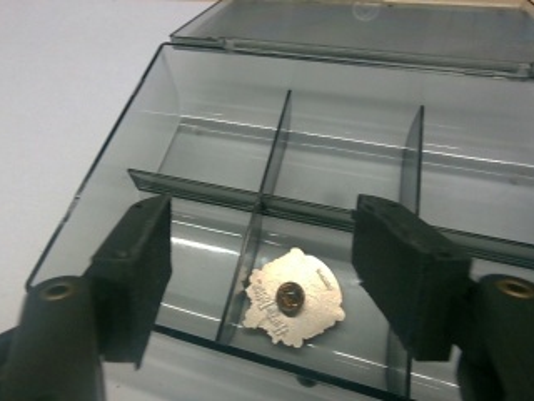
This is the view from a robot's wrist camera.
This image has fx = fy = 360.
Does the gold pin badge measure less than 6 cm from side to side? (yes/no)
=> Yes.
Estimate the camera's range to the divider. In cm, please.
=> 15.1 cm.
